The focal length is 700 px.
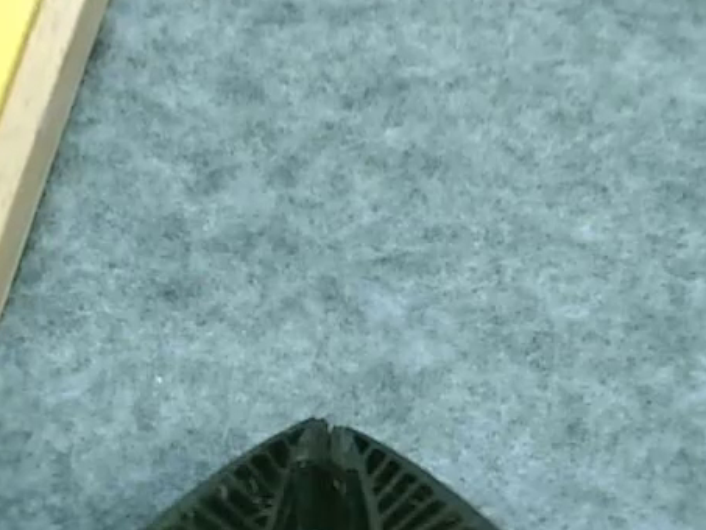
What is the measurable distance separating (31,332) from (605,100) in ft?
0.43

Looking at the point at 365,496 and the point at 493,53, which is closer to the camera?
the point at 365,496

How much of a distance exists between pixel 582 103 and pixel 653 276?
0.04 meters

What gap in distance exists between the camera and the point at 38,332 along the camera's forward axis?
150mm

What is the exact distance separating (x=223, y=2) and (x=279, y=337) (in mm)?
80

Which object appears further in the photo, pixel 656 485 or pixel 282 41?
pixel 282 41

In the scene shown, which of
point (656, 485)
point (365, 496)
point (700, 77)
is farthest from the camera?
point (700, 77)

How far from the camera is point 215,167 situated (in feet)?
0.52

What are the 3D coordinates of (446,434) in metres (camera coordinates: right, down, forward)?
(0.019, 0.034, 0.138)

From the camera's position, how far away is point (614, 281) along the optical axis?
0.14m

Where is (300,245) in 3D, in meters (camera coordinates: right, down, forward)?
(-0.011, -0.004, 0.151)

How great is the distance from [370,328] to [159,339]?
44 millimetres

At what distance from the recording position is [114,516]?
0.14 metres

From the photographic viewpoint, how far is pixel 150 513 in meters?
0.14

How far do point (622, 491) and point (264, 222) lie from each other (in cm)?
9.1

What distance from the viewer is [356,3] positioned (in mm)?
165

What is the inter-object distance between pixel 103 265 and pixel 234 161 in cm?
3.6

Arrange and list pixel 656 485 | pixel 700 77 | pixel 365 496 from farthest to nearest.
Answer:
pixel 700 77, pixel 656 485, pixel 365 496

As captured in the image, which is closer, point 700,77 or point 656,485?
point 656,485

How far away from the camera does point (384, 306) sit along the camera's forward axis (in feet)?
0.48

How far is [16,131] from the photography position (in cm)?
15.3

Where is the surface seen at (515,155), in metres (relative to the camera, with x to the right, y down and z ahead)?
(0.035, -0.024, 0.153)

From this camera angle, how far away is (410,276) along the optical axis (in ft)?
0.48
